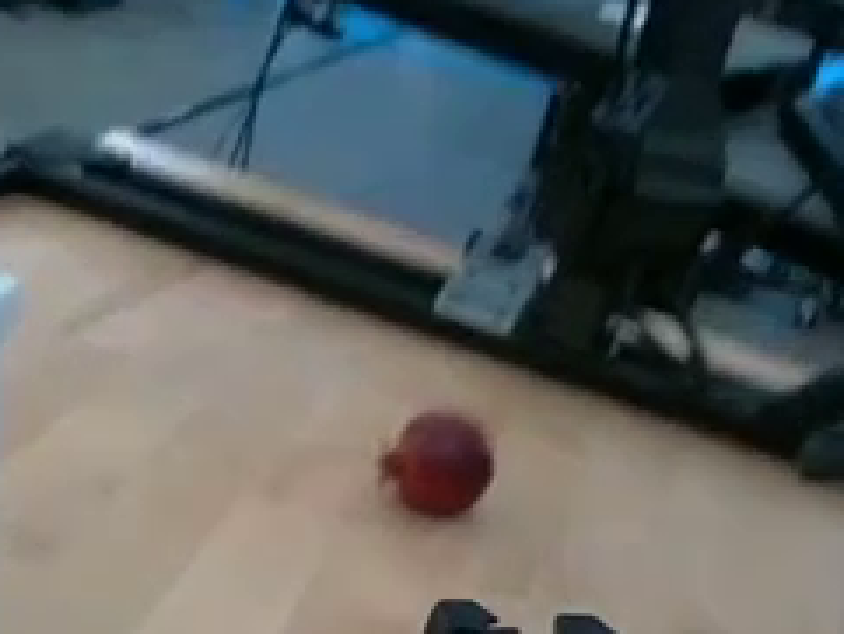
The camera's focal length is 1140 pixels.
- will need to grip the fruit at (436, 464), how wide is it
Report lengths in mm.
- I'd say 48 mm.
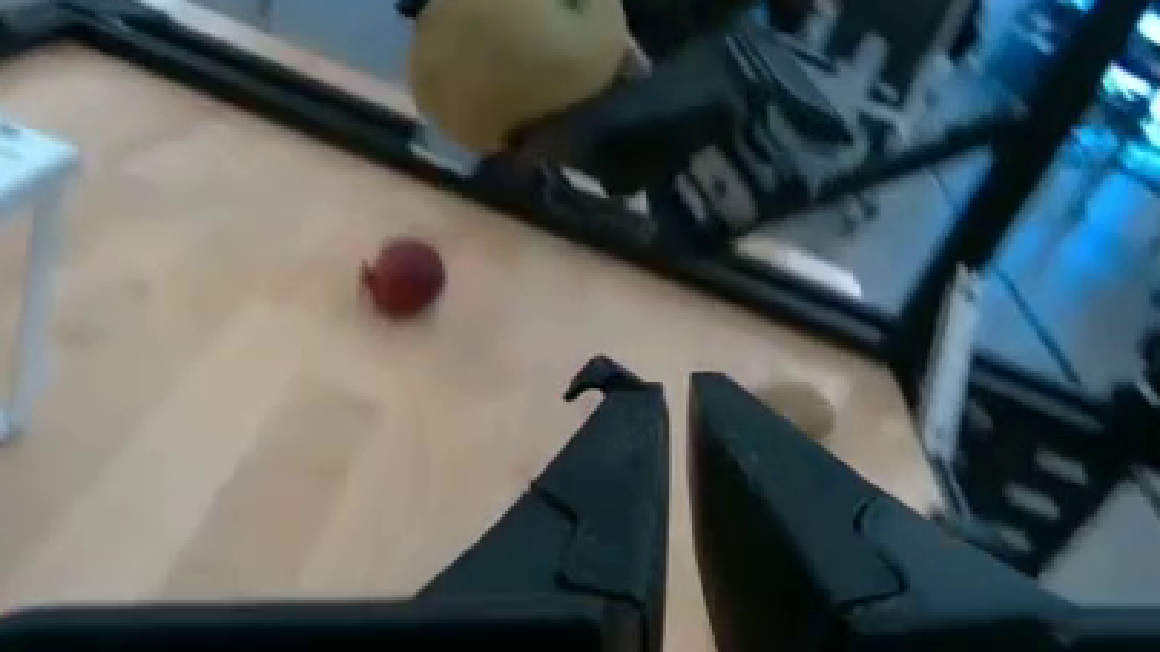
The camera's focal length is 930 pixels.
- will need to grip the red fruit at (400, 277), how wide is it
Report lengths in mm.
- I'd say 50 mm.
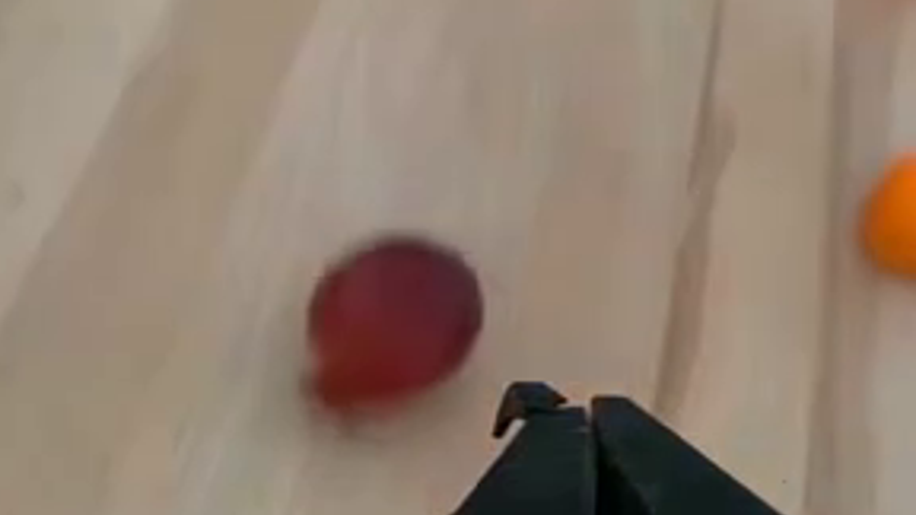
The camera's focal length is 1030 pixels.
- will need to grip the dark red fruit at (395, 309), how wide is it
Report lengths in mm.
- I'd say 45 mm.
